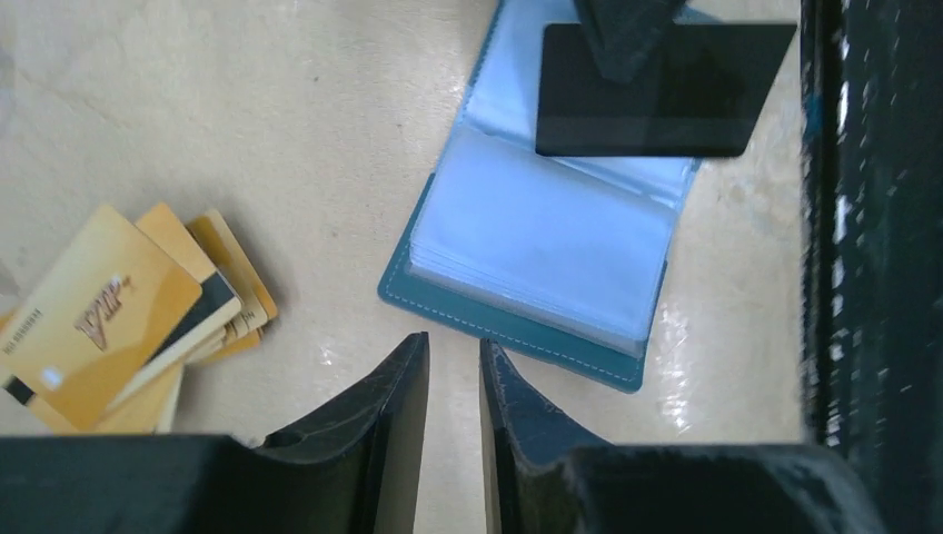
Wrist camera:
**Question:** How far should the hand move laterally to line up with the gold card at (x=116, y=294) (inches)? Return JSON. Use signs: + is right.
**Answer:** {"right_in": -5.5}

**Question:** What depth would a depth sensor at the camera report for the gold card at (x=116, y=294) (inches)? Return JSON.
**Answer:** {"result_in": 7.6}

